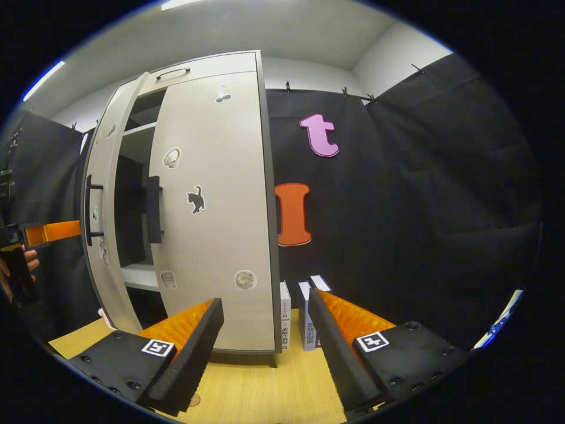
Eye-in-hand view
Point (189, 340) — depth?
about 7 cm
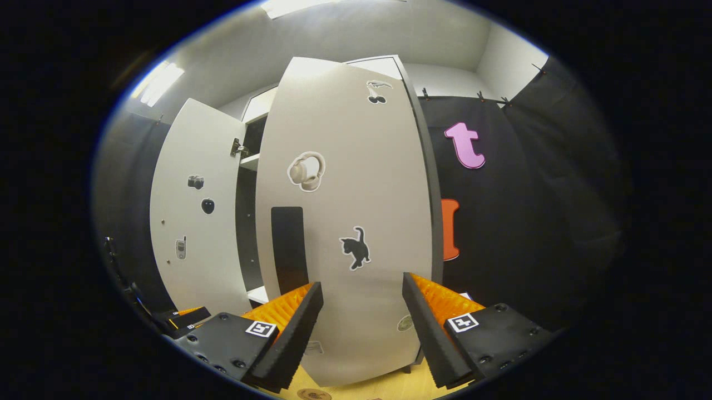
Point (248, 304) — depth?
about 42 cm
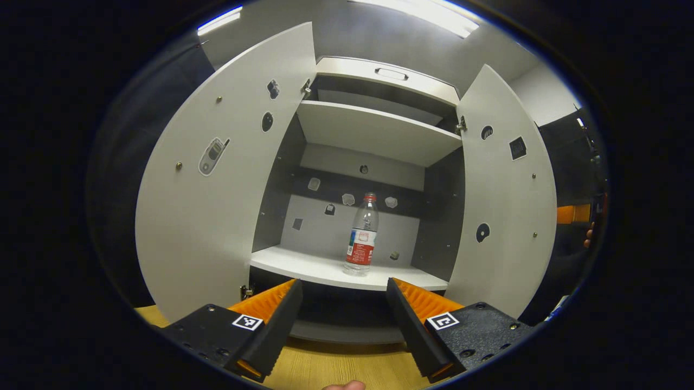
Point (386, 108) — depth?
about 53 cm
